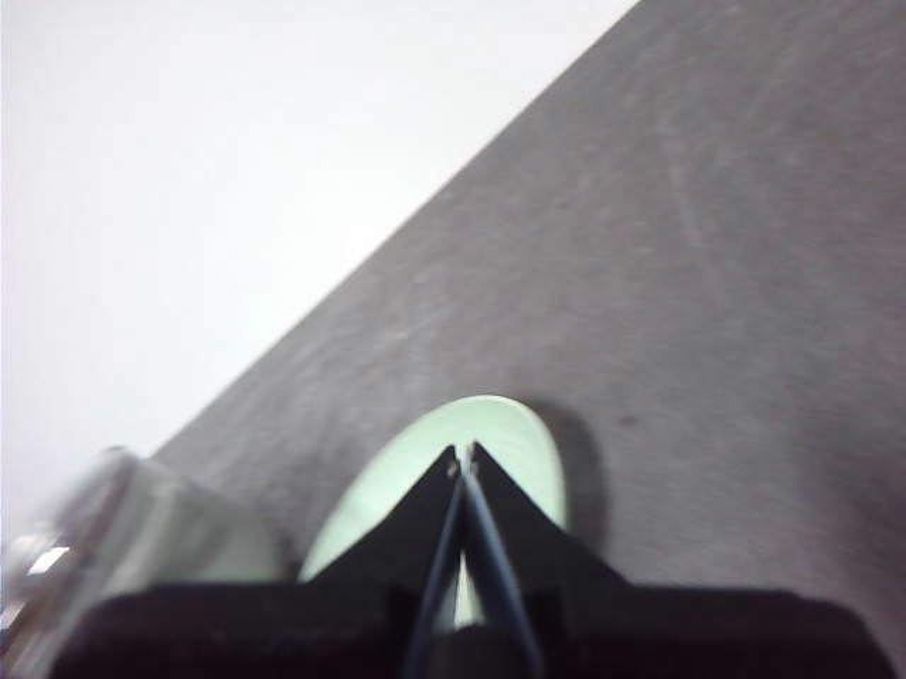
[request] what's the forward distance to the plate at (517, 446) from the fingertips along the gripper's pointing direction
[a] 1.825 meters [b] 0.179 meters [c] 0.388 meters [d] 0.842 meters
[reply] b
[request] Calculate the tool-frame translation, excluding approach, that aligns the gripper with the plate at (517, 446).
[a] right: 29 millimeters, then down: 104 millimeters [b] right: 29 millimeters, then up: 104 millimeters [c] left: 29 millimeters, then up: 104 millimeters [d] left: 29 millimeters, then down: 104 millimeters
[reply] a
